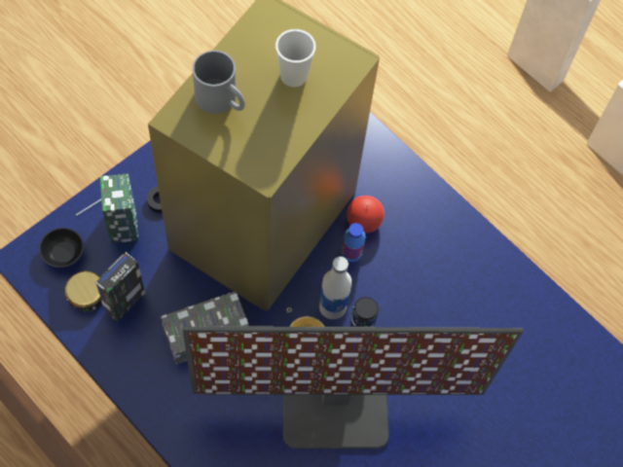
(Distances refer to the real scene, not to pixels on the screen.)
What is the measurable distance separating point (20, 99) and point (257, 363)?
179.0cm

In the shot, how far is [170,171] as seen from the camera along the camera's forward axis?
6.784 ft

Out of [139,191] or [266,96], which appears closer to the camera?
[266,96]

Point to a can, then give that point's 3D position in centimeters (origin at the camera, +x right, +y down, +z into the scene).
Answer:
[364,312], at (11.0, 16.4, 224.8)

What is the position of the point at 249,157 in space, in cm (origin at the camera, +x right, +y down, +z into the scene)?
(-11.0, -13.6, 193.4)

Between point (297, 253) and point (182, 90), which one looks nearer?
point (182, 90)

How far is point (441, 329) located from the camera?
6.147ft

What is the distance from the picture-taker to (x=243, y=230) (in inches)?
82.02

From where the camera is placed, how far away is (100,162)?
132.52 inches

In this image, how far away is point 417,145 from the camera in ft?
11.31

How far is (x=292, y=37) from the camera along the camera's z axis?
1.96m

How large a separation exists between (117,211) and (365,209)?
21.41 inches

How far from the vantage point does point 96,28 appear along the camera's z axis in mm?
3584

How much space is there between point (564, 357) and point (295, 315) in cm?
59.3

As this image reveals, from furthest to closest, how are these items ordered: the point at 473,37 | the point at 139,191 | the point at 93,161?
the point at 473,37 > the point at 93,161 > the point at 139,191

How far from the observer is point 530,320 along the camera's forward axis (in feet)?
7.88

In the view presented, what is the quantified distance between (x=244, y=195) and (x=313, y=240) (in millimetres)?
487

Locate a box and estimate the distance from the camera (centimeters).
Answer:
(119, 208), 229.7 centimeters

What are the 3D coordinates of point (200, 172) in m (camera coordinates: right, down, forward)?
(-0.204, -0.111, 1.989)
